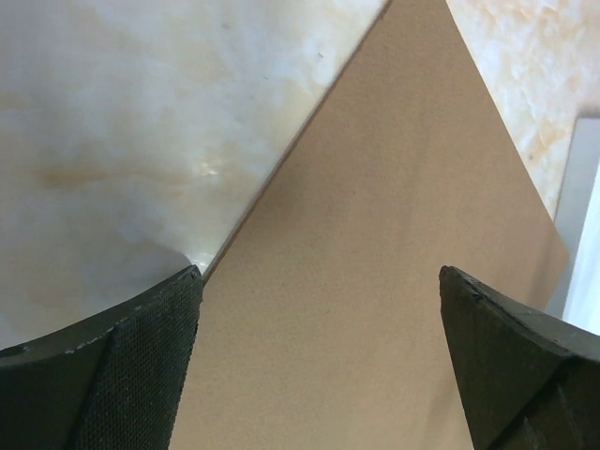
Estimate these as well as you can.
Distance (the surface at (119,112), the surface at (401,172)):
13.7 centimeters
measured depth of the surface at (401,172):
20.9 centimeters
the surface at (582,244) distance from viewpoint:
38.0 centimeters
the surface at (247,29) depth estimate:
14.1 centimeters
